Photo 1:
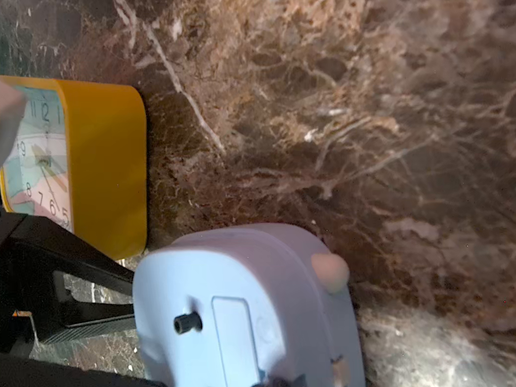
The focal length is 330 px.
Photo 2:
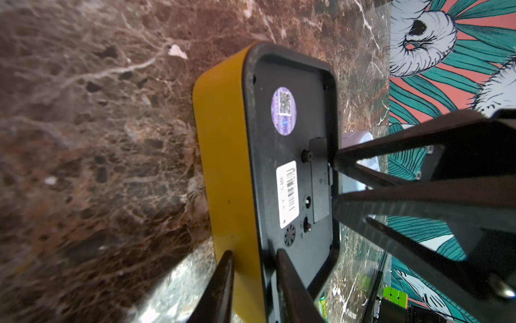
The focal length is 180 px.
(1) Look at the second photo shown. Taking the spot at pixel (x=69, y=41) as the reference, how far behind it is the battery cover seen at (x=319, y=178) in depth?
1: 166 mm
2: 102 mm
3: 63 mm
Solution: 3
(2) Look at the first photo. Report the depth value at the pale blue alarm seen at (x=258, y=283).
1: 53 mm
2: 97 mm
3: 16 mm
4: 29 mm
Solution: 2
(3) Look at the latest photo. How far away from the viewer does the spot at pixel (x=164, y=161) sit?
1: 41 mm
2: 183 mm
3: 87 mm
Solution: 3
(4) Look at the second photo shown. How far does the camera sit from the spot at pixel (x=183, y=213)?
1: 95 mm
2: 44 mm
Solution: 1
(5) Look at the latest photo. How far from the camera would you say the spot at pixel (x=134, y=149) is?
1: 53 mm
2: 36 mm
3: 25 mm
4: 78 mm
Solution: 4
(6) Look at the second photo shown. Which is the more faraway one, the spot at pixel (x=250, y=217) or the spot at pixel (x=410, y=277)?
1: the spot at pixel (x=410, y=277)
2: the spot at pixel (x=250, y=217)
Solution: 1
